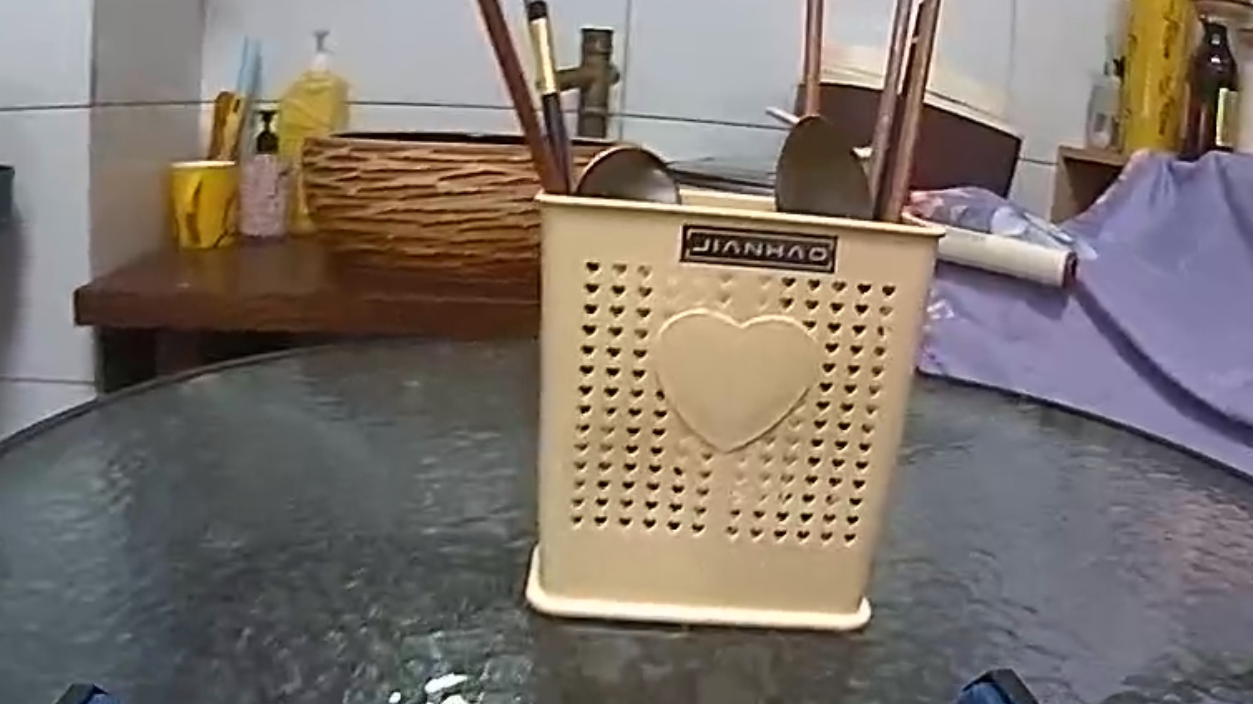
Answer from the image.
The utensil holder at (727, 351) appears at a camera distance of 34.7 centimeters.
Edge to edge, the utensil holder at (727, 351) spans 13.1 centimeters.
